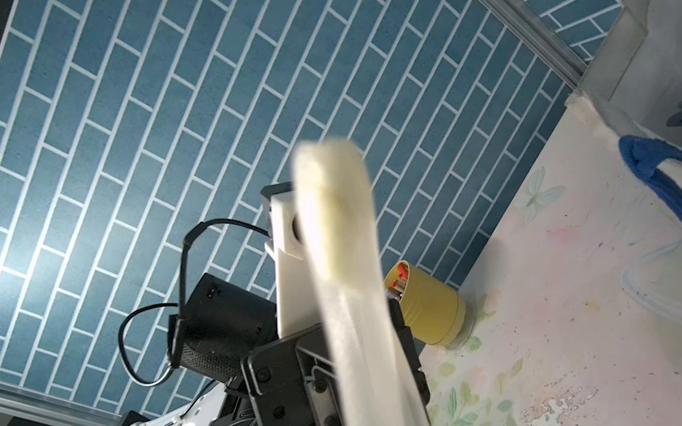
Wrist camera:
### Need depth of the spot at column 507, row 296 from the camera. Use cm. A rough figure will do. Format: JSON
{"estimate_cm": 55}

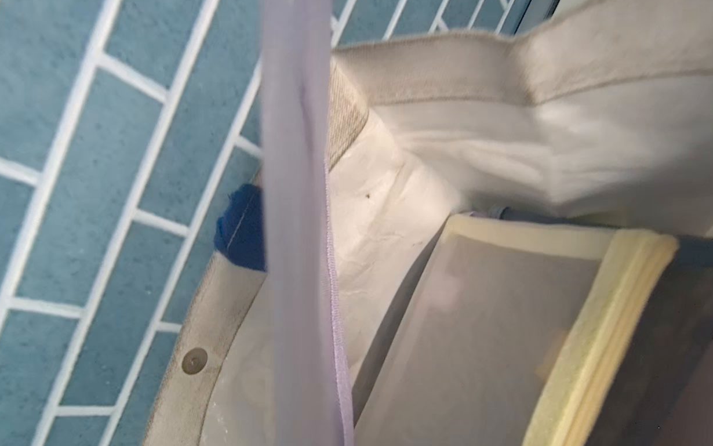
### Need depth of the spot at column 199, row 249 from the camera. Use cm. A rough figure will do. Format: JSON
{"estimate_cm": 24}

